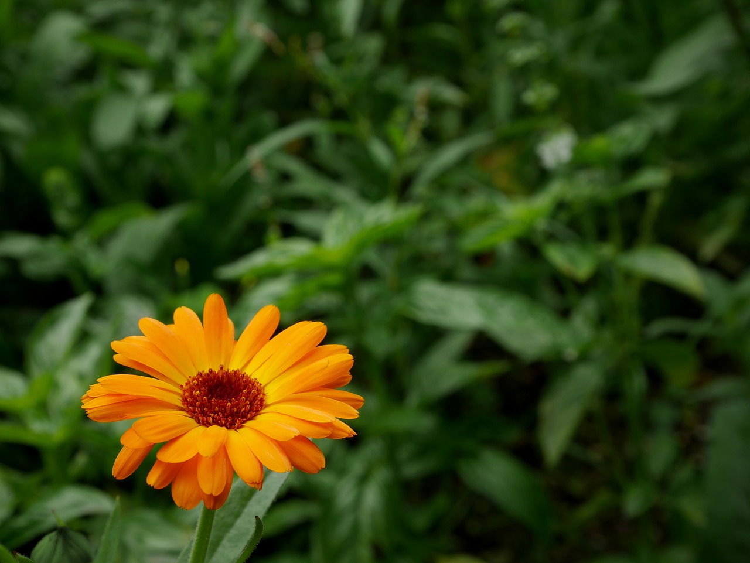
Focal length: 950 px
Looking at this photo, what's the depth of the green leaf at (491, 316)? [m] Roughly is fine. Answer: 0.39 metres
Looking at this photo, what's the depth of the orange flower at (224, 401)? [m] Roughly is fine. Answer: 0.20 metres
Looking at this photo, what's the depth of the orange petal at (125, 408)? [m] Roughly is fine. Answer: 0.19 metres
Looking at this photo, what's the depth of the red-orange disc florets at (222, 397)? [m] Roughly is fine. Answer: 0.20 metres
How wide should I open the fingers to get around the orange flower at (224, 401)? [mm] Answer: 55 millimetres
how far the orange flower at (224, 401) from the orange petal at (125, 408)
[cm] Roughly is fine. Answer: 2 centimetres
